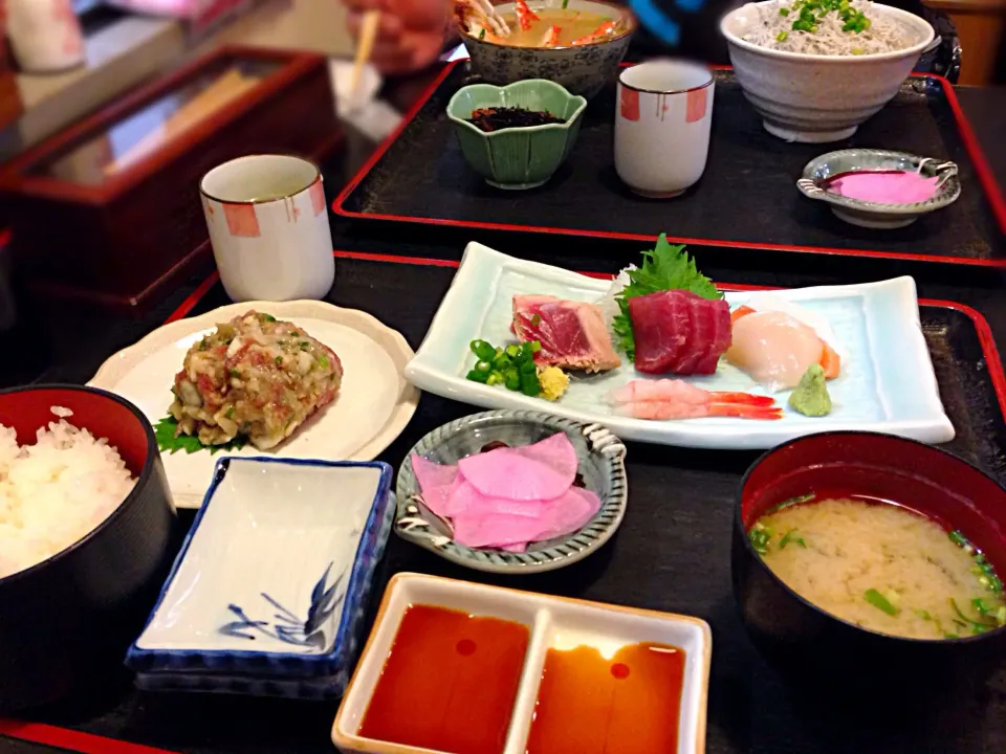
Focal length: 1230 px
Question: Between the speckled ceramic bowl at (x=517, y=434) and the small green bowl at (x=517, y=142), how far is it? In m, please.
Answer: 0.258 m.

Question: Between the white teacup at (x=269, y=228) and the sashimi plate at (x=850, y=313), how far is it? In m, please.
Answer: 0.318 m.

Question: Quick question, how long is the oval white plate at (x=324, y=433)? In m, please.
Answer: 0.168 m.

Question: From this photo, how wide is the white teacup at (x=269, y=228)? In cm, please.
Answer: 6.8 cm.

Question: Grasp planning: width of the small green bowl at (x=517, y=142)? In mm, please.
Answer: 78 mm.

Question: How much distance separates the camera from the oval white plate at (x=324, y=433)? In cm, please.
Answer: 60.8 cm.

